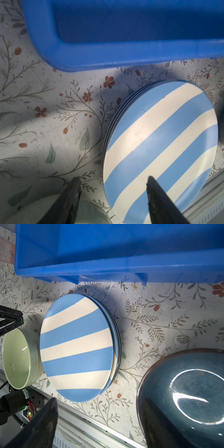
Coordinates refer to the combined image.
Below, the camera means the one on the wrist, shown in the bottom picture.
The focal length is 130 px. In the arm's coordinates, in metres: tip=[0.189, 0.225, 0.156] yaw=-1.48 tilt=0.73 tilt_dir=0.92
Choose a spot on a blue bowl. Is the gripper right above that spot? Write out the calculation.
Blue bowl: at (209, 398)
Going straight down, the gripper lands at: (145, 364)
Offset right in the picture ≈ 0.082 m
Offset up in the picture ≈ -0.033 m
Picture right, in the arm's axes = (cos(yaw), sin(yaw)) = (cos(-1.48), sin(-1.48)) = (0.091, -0.996)
Picture up, in the arm's axes = (-sin(yaw), cos(yaw)) = (0.996, 0.091)
Move = offset right * picture right + offset up * picture up = 0.082 * (0.091, -0.996) + (-0.033) * (0.996, 0.091) = (-0.025, -0.085) m
Goal = tip + move = (0.189, 0.225) + (-0.025, -0.085) = (0.164, 0.140) m
Length of the move = sqrt((-0.025)^2 + (-0.085)^2) = 0.089 m
Lined up (within 0.02 m)? 0.089 >= 0.02, so no
